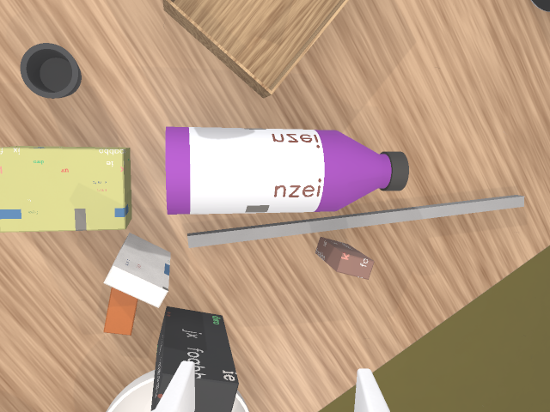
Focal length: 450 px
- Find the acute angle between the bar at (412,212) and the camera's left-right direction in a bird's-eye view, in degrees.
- Approx. 4°
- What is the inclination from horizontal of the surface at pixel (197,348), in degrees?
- Approx. 90°
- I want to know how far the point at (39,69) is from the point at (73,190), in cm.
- Approx. 9.3 centimeters
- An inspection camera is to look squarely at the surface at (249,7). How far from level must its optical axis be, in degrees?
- Approx. 90°
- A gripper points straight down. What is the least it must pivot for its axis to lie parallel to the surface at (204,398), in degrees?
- Approx. 90°
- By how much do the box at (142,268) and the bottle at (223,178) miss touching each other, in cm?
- Approx. 3.0 centimeters
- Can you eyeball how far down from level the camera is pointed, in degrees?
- Approx. 75°
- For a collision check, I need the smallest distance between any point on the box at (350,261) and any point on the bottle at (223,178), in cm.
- Approx. 2.6 centimeters
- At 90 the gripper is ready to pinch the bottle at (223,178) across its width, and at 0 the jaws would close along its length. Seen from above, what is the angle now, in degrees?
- Approx. 1°
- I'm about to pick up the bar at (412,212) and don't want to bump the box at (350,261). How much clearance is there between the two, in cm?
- Approx. 0.6 centimeters
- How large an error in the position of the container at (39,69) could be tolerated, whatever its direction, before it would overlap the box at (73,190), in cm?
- Approx. 3.2 centimeters
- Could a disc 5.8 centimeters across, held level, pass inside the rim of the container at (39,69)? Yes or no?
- No
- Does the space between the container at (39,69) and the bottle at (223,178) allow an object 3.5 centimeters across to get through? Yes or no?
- Yes
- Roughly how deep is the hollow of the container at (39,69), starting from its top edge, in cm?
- Approx. 2.1 centimeters
